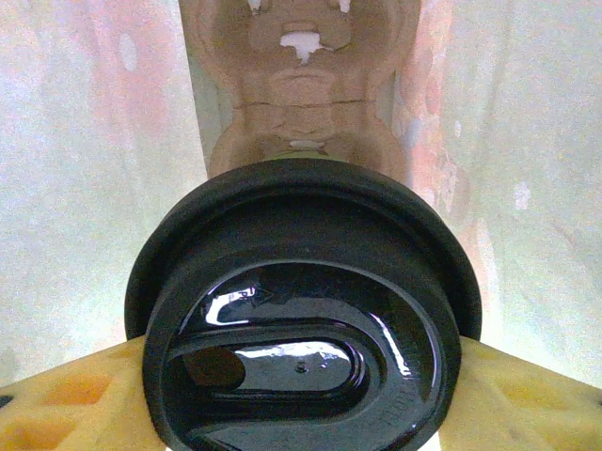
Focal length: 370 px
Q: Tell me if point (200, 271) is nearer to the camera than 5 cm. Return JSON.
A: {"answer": false}
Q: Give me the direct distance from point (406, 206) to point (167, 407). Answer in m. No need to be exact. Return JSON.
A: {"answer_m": 0.07}
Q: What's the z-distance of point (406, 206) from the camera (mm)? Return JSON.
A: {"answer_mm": 77}
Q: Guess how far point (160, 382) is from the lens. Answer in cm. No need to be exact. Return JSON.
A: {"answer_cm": 8}
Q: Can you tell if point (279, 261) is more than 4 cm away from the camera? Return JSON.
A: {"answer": true}
